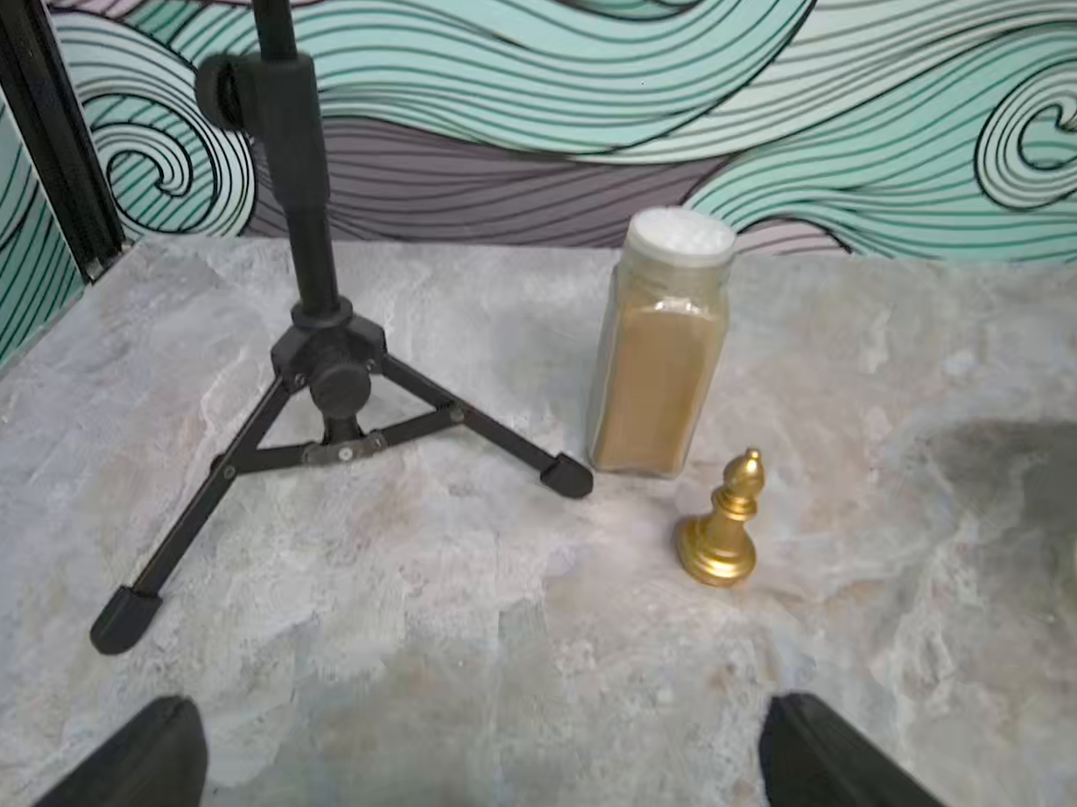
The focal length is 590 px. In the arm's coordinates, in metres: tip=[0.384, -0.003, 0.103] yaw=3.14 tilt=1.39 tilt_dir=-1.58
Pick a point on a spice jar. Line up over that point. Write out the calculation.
Spice jar: at (658, 364)
Going straight down, the gripper lands: below the image
Offset right in the image ≈ 0.072 m
Offset up in the image ≈ 0.149 m
Image right, in the arm's axes = (cos(yaw), sin(yaw)) = (cos(3.14), sin(3.14)) = (-1.000, 0.002)
Image up, in the arm's axes = (-sin(yaw), cos(yaw)) = (-0.002, -1.000)
Move = offset right * image right + offset up * image up = 0.072 * (-1.000, 0.002) + 0.149 * (-0.002, -1.000) = (-0.072, -0.149) m
New position = tip + move = (0.384, -0.003) + (-0.072, -0.149) = (0.312, -0.152) m
Length of the move = sqrt((-0.072)^2 + (-0.149)^2) = 0.165 m
Lined up to begin with (within 0.02 m)? 0.165 >= 0.02, so no
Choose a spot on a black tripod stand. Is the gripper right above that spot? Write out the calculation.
Black tripod stand: at (326, 364)
Going straight down, the gripper lands: below the image
Offset right in the image ≈ -0.065 m
Offset up in the image ≈ 0.164 m
Image right, in the arm's axes = (cos(yaw), sin(yaw)) = (cos(3.14), sin(3.14)) = (-1.000, 0.002)
Image up, in the arm's axes = (-sin(yaw), cos(yaw)) = (-0.002, -1.000)
Move = offset right * image right + offset up * image up = -0.065 * (-1.000, 0.002) + 0.164 * (-0.002, -1.000) = (0.065, -0.164) m
New position = tip + move = (0.384, -0.003) + (0.065, -0.164) = (0.449, -0.167) m
Length of the move = sqrt(0.065^2 + (-0.164)^2) = 0.176 m
Lined up (within 0.02 m)? 0.176 >= 0.02, so no
